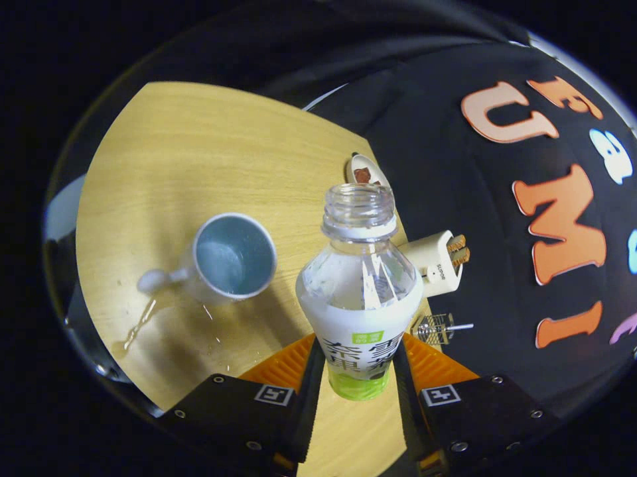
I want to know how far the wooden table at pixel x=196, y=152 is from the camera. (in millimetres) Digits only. 290
